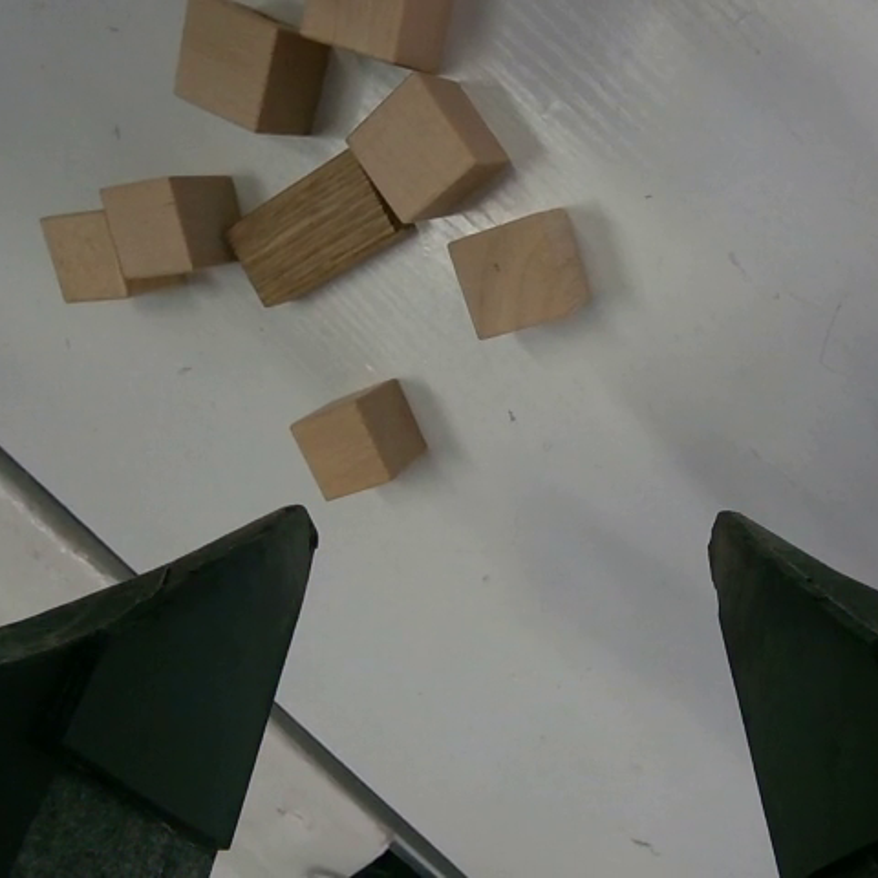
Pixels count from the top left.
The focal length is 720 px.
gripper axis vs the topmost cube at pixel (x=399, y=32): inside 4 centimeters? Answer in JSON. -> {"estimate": false}
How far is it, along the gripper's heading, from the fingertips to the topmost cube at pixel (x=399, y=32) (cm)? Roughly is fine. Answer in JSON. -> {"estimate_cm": 12}
